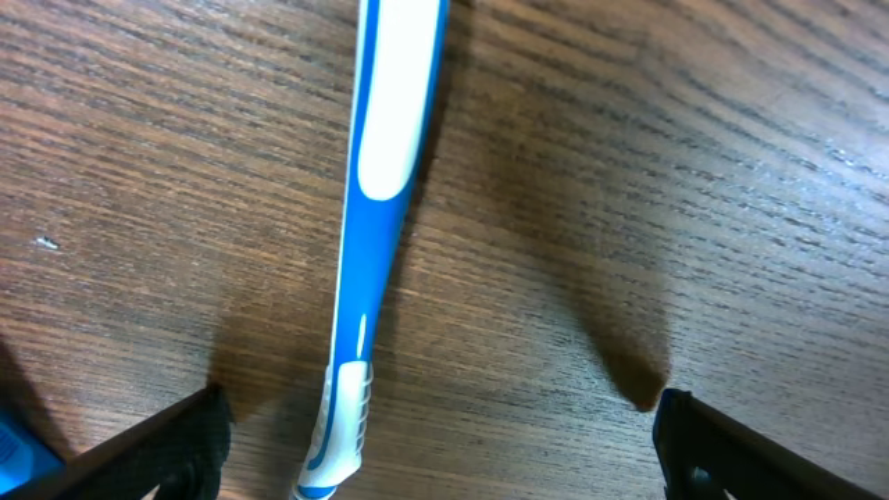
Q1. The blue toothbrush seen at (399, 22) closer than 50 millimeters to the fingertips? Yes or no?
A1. no

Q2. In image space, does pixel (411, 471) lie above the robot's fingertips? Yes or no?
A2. no

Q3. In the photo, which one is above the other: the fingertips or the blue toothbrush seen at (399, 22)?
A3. the blue toothbrush seen at (399, 22)

